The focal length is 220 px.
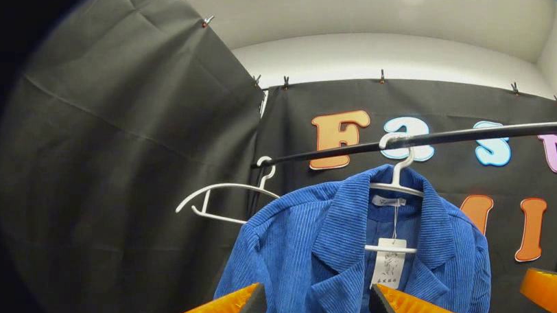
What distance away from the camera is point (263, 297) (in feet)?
0.44

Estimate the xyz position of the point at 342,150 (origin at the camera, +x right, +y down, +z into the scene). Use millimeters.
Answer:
(109, -13, 365)

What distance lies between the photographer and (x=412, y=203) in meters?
0.26

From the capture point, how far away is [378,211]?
0.27 meters

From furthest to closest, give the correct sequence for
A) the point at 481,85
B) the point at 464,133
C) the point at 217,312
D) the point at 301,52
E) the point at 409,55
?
the point at 301,52, the point at 409,55, the point at 481,85, the point at 464,133, the point at 217,312

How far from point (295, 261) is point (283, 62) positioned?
1940 millimetres

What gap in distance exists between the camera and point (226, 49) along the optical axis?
2.967ft

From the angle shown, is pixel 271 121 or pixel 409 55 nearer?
pixel 271 121

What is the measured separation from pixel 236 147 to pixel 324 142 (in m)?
0.39

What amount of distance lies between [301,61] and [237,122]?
1153 millimetres

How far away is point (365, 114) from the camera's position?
899mm

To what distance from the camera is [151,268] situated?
0.53 meters

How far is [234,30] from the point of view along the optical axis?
6.179ft

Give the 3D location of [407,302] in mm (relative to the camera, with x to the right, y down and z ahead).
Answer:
(75, 102, 88)

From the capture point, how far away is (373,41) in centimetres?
166.1

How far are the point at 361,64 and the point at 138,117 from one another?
169.1cm

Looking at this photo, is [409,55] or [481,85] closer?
[481,85]

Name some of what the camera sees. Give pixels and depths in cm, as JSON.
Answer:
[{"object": "black rail", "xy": [501, 131], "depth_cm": 16.9}]
